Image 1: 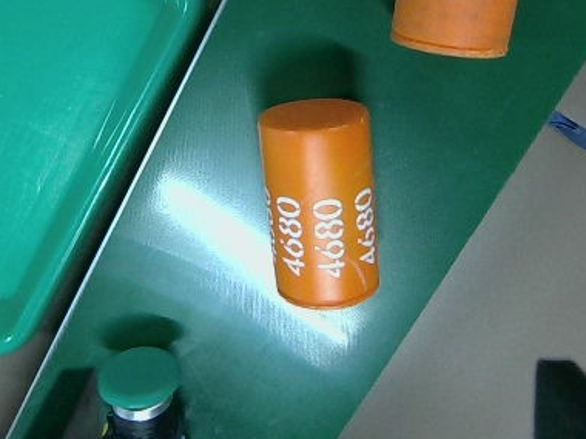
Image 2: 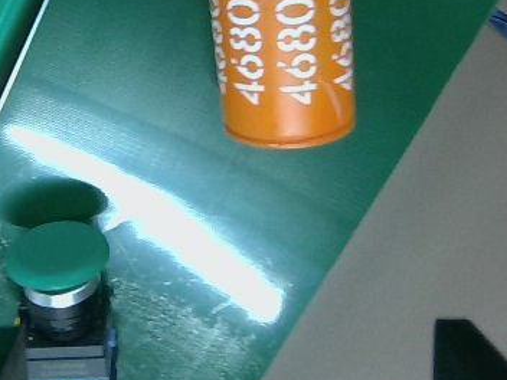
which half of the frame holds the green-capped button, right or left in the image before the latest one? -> Left.
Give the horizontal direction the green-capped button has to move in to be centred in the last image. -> Right.
